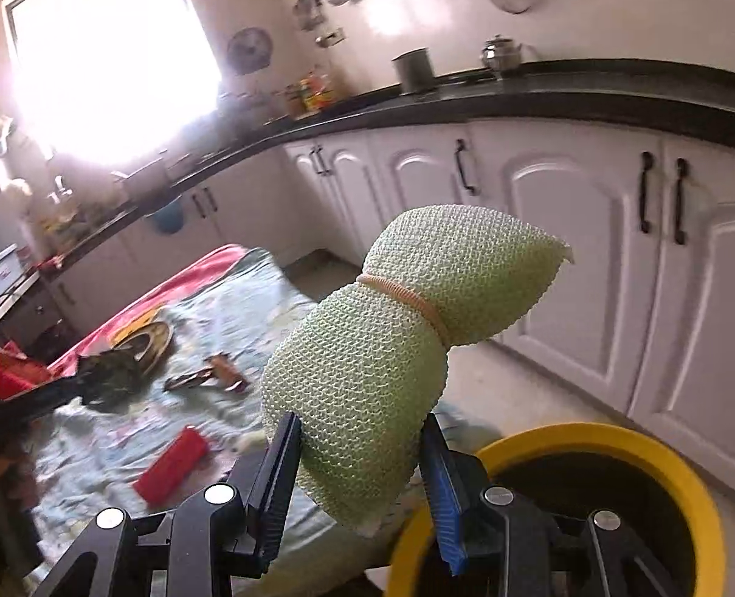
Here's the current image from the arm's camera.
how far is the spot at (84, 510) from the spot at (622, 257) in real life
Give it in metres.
The segment joining the spot at (622, 257) and the spot at (84, 510) has a length of 0.85 m.
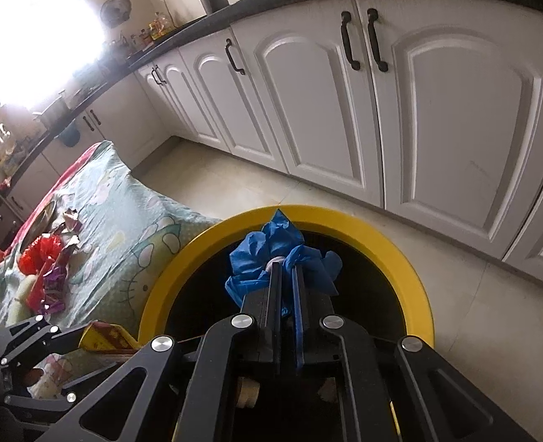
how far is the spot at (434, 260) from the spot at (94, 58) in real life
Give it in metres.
The segment joining the spot at (94, 58) and the spot at (434, 260) has a length of 2.56 m.
